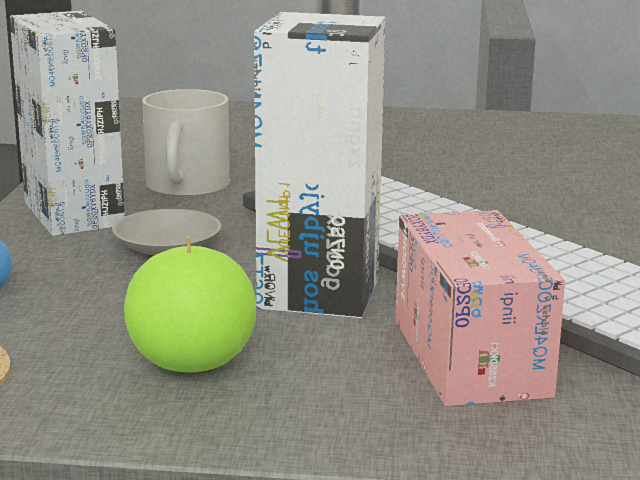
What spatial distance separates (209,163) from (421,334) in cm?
37.8

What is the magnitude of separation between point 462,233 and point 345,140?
0.10 metres

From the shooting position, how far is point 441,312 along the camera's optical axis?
704mm

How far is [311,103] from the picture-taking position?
77.8cm

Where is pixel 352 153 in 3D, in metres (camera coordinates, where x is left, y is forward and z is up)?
(-0.021, 0.784, 0.057)

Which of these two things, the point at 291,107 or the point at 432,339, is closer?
the point at 432,339

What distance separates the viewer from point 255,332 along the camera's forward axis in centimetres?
80.3

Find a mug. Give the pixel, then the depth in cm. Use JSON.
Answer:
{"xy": [186, 141], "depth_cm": 105.4}

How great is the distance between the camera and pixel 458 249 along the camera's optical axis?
734 mm

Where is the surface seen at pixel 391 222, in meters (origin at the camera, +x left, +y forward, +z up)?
(-0.058, 0.966, 0.014)

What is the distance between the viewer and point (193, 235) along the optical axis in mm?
963

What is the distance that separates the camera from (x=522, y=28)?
8.840 feet

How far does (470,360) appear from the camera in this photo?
0.70 m

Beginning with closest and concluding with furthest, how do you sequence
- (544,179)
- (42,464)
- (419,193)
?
(42,464) < (419,193) < (544,179)

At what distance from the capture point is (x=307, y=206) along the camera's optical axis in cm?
80.4

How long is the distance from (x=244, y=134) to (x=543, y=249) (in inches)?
17.70

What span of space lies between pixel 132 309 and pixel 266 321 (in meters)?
0.12

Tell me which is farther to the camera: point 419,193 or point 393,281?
point 419,193
